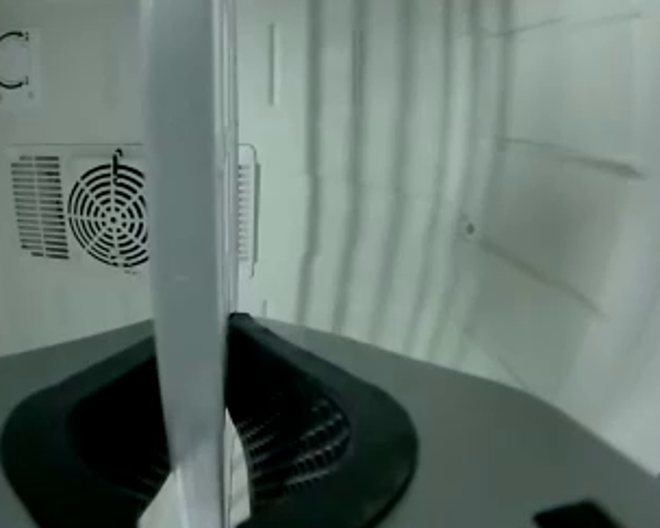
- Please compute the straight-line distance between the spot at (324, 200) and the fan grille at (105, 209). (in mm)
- roughly 158 millimeters
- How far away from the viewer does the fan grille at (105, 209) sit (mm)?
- It's about 193 millimeters away.
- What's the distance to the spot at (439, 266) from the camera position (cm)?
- About 26.6 centimeters from the camera.
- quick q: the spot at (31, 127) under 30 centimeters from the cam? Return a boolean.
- True
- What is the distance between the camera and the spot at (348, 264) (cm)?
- About 26.0 centimeters.
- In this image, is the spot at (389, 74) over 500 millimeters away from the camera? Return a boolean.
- False
